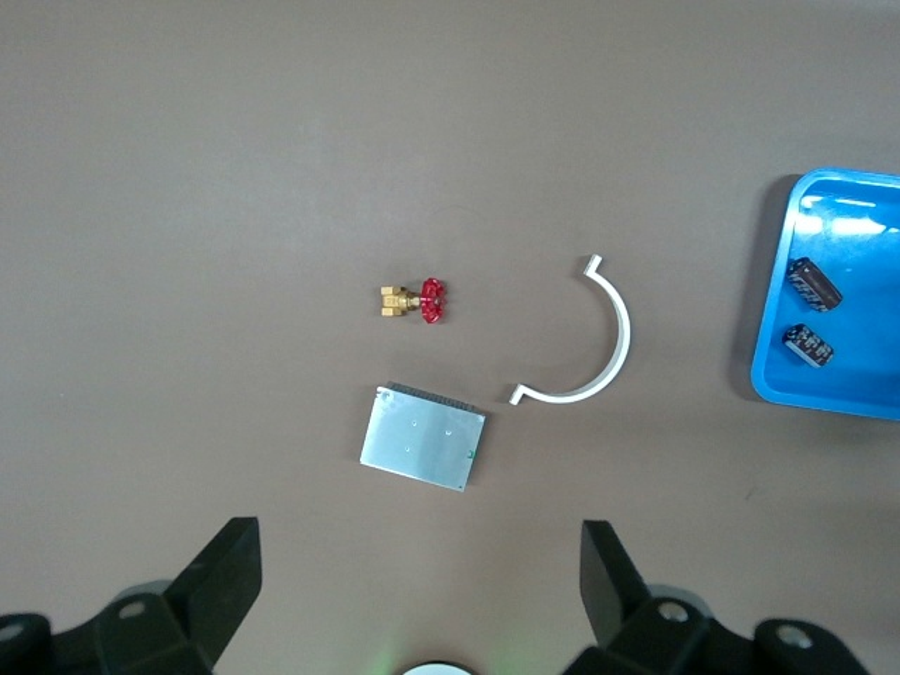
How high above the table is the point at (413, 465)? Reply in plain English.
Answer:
Its height is 3.2 centimetres.
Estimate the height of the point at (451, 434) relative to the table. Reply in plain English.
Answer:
Its height is 3.3 centimetres.
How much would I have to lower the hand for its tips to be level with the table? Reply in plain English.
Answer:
I'd estimate 49.9 centimetres.
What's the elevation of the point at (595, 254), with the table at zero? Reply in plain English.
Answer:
Its height is 0.0 centimetres.
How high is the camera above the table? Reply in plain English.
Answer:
The camera is at 65.2 centimetres.
